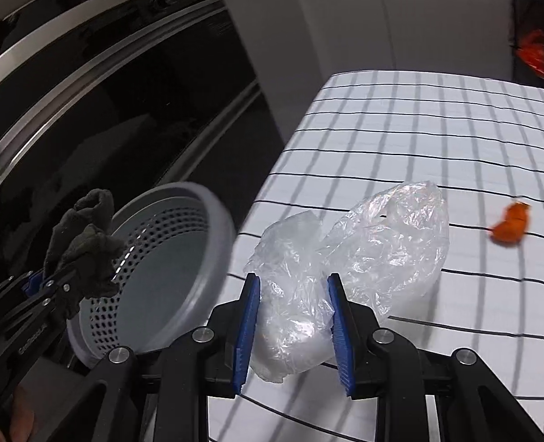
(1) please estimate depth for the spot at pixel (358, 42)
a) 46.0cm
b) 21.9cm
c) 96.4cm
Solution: c
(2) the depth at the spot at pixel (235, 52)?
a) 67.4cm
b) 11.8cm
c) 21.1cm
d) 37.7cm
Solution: a
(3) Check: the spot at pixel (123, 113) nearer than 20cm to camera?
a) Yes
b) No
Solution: b
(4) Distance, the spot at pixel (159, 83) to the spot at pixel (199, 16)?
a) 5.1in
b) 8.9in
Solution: b
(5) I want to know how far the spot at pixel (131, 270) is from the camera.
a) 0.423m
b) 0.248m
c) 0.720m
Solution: a
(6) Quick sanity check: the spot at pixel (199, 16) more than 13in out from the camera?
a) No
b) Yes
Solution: b
